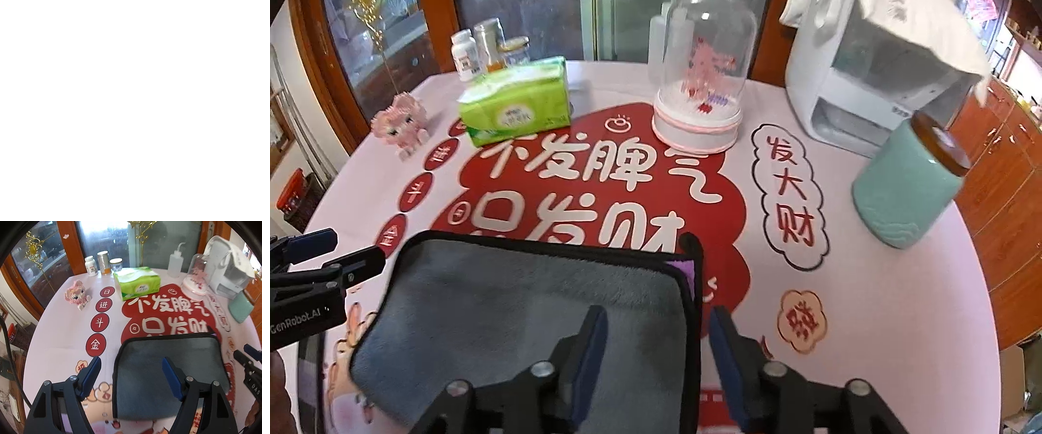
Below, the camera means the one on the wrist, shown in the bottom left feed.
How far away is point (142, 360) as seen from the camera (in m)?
0.21

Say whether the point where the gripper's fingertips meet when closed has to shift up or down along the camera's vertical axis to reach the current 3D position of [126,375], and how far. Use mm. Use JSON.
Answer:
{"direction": "down", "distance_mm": 54}

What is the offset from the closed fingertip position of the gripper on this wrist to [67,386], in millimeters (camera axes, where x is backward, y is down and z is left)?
(70, 9, 50)

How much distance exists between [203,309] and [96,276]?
48.1 cm

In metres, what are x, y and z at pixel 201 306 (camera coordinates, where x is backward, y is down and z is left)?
(-0.296, -0.094, -0.264)

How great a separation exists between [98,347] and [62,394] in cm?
18.1

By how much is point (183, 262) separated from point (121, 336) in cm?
53.6

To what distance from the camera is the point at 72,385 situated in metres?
0.06

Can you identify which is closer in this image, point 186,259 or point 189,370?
point 189,370

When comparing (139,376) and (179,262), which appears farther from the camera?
(179,262)

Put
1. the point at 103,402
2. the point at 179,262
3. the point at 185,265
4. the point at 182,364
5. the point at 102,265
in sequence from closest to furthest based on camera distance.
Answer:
the point at 103,402
the point at 182,364
the point at 179,262
the point at 102,265
the point at 185,265

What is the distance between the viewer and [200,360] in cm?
19.9

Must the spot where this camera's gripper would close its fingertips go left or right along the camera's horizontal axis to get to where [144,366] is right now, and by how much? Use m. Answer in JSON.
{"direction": "right", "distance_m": 0.029}

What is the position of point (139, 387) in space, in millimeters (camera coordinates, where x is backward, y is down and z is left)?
(-179, 111, -19)

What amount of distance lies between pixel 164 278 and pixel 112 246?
0.30 meters

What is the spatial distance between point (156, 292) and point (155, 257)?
282mm

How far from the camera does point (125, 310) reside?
11.50 inches

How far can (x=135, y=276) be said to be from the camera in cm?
27.0

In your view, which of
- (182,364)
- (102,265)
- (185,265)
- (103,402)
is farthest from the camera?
(185,265)

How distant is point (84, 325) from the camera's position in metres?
0.27

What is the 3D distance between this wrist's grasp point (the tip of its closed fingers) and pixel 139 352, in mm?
91

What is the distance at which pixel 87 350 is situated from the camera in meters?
0.23

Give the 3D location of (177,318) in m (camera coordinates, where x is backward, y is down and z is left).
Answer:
(-0.271, -0.039, -0.137)

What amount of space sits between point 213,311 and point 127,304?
33.0 centimetres

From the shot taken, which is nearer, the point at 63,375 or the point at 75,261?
the point at 63,375

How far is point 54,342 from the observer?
0.25 meters

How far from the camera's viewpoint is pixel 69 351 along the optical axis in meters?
0.23
